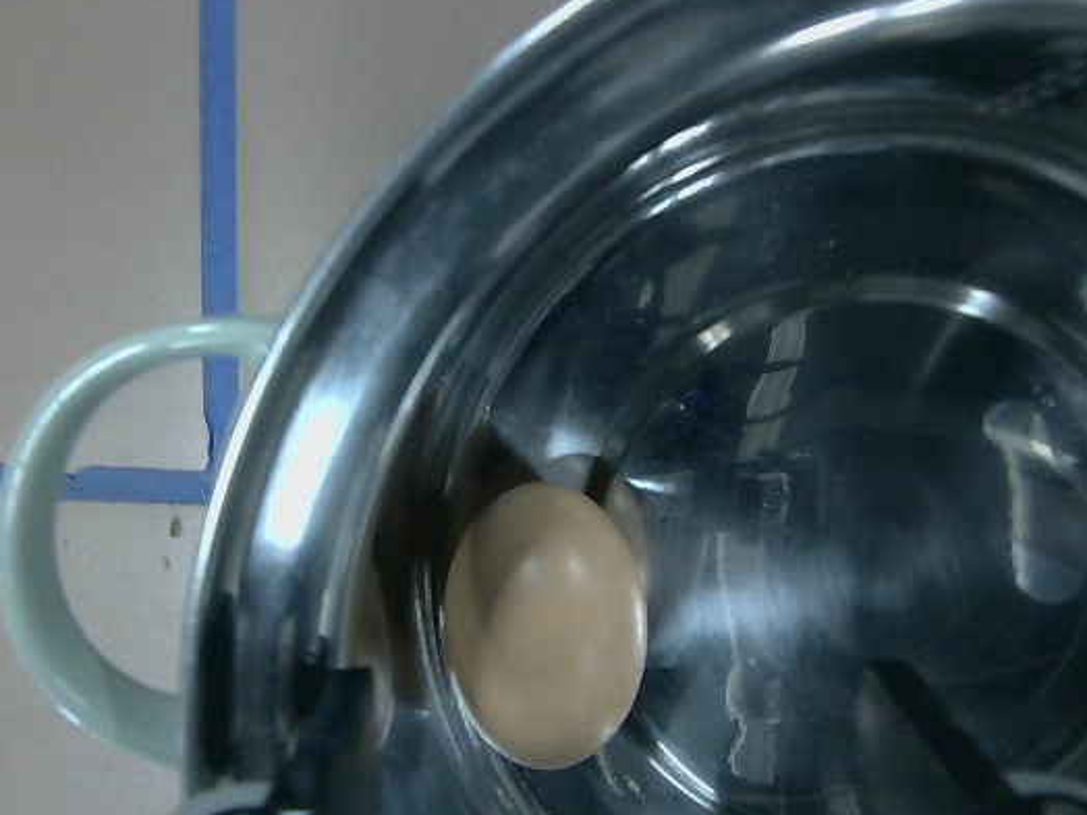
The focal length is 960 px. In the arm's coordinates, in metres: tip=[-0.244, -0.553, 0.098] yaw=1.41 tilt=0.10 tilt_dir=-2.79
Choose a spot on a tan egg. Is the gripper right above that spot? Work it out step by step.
Tan egg: pixel (542, 596)
Spot straight below the gripper: (608, 645)
Error right in the image: about -0.013 m
Error up in the image: about 0.011 m
Image right, in the arm's axes = (cos(yaw), sin(yaw)) = (cos(1.41), sin(1.41)) = (0.160, 0.987)
Image up, in the arm's axes = (-sin(yaw), cos(yaw)) = (-0.987, 0.160)
Move = error right * image right + error up * image up = -0.013 * (0.160, 0.987) + 0.011 * (-0.987, 0.160) = (-0.013, -0.011) m
Goal = tip + move = (-0.244, -0.553) + (-0.013, -0.011) = (-0.257, -0.564) m
Distance to move = sqrt((-0.013)^2 + (-0.011)^2) = 0.017 m
Lined up (within 0.02 m)? 0.017 < 0.02, so yes
